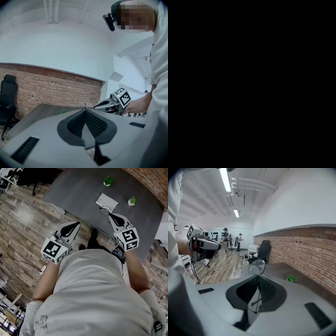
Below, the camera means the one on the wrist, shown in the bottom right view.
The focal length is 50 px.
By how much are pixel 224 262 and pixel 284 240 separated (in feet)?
8.447

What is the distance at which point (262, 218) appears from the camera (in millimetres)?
1956

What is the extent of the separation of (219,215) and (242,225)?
2.914m

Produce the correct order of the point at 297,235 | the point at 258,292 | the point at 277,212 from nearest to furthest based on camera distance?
1. the point at 258,292
2. the point at 297,235
3. the point at 277,212

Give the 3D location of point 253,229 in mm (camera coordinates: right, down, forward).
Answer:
(88, -2241, 4719)

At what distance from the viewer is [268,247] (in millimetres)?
1538

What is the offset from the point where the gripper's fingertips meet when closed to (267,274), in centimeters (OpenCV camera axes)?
(17.7, 23.0, 46.0)

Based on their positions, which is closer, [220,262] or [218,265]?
[218,265]

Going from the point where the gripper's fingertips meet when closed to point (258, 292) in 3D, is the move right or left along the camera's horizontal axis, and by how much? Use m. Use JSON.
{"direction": "right", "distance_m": 0.039}

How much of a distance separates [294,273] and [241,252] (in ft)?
13.055

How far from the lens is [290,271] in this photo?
1.907ft

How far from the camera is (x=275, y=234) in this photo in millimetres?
1298

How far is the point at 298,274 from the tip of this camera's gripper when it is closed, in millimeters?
785

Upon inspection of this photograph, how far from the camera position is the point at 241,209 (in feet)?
9.119

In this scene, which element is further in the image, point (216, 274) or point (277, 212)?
point (216, 274)

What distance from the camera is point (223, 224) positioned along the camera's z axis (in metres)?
4.343

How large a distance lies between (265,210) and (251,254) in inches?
76.26

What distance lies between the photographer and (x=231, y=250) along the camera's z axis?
186.14 inches

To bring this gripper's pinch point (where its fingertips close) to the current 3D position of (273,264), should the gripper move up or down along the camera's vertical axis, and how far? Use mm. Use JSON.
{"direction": "down", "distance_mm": 177}

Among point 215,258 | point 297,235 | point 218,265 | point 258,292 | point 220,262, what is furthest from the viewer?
point 215,258

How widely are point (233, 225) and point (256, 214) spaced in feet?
8.320

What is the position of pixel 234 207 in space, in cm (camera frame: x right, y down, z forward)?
(-124.2, -285.6, 247.2)

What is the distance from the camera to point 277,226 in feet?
3.176

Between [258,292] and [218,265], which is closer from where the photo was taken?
[258,292]

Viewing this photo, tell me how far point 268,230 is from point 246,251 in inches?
133.20

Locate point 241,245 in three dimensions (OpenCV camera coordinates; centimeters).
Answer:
(-111.4, -69.5, 508.0)

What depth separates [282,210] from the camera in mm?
729
